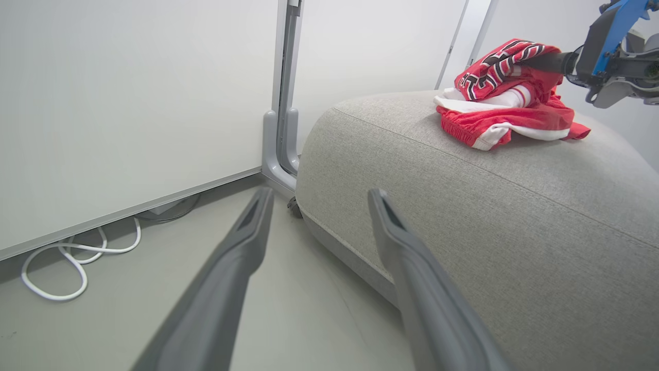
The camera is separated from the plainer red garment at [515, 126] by 29 centimeters.
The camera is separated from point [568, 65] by 28 centimeters.
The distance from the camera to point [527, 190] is 27 centimeters.
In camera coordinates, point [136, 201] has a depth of 50 centimeters.
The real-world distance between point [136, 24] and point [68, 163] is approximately 25 centimeters.
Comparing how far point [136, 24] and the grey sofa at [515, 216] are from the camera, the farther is point [136, 24].
